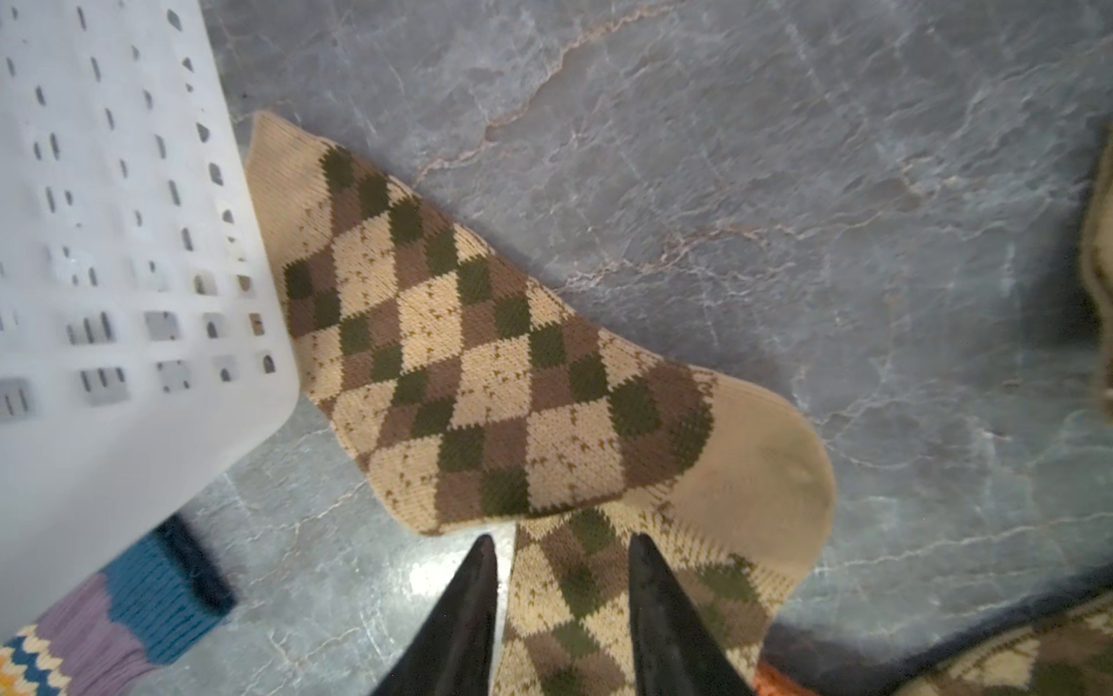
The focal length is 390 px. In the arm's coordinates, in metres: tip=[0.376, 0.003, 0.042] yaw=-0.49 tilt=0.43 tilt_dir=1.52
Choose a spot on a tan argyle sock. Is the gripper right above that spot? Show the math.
Tan argyle sock: pixel (496, 409)
Going straight down, the gripper lands at: (577, 509)
Gap right in the image ≈ -0.026 m
Gap up in the image ≈ 0.027 m
Image right, in the arm's axes = (cos(yaw), sin(yaw)) = (cos(-0.49), sin(-0.49)) = (0.882, -0.471)
Image up, in the arm's axes = (-sin(yaw), cos(yaw)) = (0.471, 0.882)
Move = gap right × image right + gap up × image up = -0.026 × (0.882, -0.471) + 0.027 × (0.471, 0.882) = (-0.010, 0.036) m
Goal = tip + move = (0.376, 0.003) + (-0.010, 0.036) = (0.366, 0.039) m
Distance to move = √((-0.010)² + 0.036²) = 0.037 m
Lined up (within 0.02 m)? 0.037 ≥ 0.02, so no
